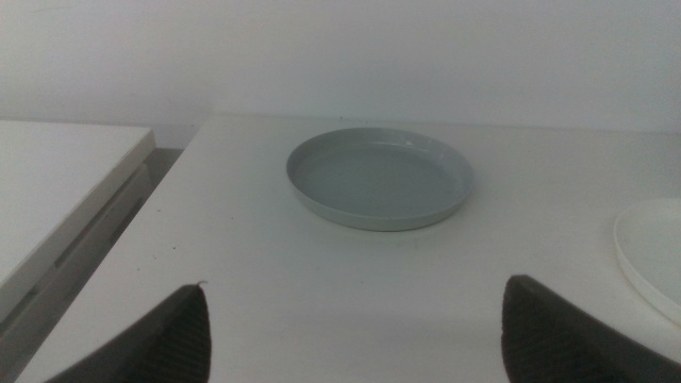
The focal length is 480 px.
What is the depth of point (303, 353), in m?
0.300
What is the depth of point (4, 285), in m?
0.343
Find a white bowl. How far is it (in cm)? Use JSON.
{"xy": [650, 253], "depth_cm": 39.4}
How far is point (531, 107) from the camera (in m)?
0.600
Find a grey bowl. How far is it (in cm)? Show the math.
Location: (380, 177)
Endpoints: (288, 175), (474, 184)
Size in pixels = sqrt((474 - 288)^2 + (184 - 175)^2) = 186 px
True size: about 17.8 cm
Depth = focal length * true size / size in pixels = 480 * 17.8 / 186 = 45.9 cm
